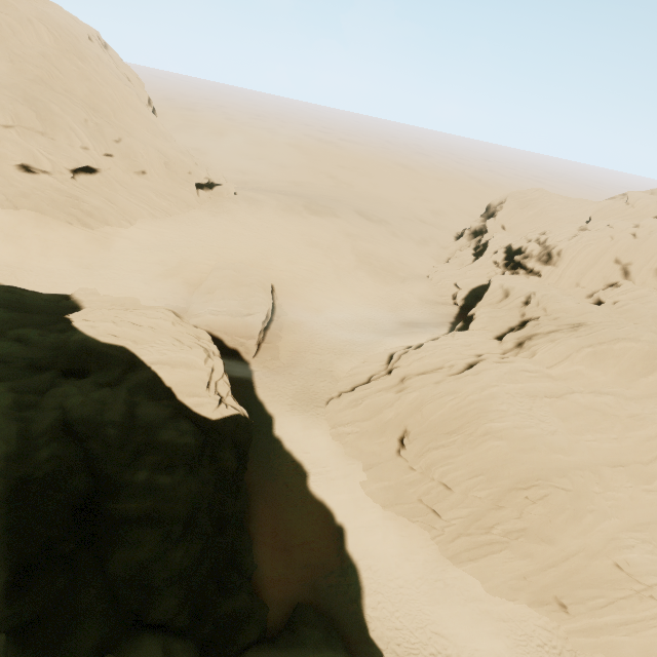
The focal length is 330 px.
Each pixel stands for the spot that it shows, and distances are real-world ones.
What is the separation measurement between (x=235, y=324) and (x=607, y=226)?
44078mm

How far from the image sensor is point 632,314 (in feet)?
102

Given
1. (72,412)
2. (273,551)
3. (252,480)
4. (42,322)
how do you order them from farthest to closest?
(252,480), (273,551), (42,322), (72,412)

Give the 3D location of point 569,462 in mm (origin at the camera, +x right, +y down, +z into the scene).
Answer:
(15458, 8602, 21094)

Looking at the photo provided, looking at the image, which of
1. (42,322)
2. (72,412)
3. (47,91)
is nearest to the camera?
(72,412)

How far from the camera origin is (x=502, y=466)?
20.6m

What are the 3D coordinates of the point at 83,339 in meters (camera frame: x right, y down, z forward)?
(-12.50, 0.55, 16.77)

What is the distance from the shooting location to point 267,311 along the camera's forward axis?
112 ft

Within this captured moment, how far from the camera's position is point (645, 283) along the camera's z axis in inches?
1390

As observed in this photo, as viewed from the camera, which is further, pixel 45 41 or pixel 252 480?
pixel 45 41

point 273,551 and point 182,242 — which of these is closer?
point 273,551

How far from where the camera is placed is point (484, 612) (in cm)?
2200

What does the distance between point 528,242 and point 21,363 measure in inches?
2217

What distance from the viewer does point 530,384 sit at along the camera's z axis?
2369cm

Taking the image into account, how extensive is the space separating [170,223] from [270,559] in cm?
4002

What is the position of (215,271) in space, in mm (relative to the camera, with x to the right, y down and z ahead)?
(-11881, -5967, 34406)

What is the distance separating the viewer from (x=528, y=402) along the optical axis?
22766 millimetres

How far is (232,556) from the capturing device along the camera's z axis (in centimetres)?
1962

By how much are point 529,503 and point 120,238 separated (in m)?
47.3

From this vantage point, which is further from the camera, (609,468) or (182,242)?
(182,242)

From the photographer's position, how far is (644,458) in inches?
903

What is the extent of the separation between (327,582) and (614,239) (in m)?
44.4

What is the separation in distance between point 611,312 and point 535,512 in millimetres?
22504
